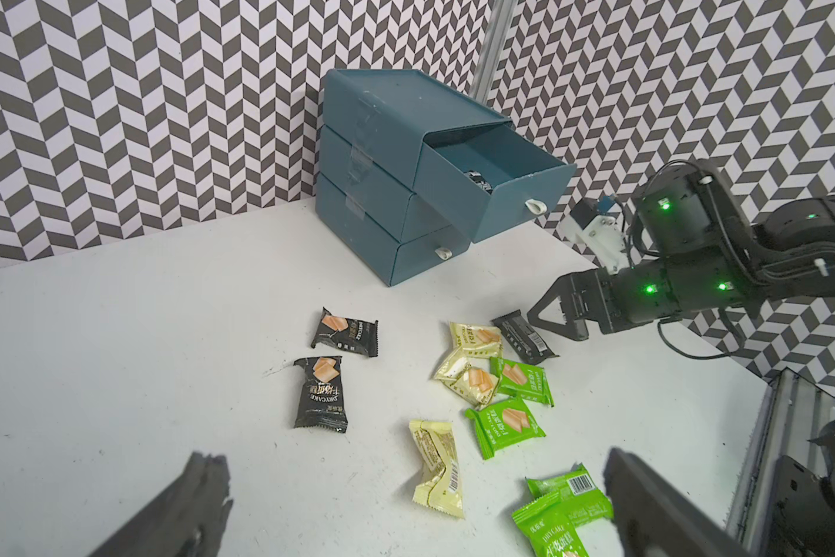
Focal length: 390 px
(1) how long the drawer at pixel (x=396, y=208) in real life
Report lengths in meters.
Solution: around 0.208 m
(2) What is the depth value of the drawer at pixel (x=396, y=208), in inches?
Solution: around 20.5 in
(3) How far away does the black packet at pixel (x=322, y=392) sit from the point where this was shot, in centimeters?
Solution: around 41.5 cm
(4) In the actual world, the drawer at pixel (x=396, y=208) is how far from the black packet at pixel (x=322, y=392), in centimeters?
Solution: around 22.9 cm
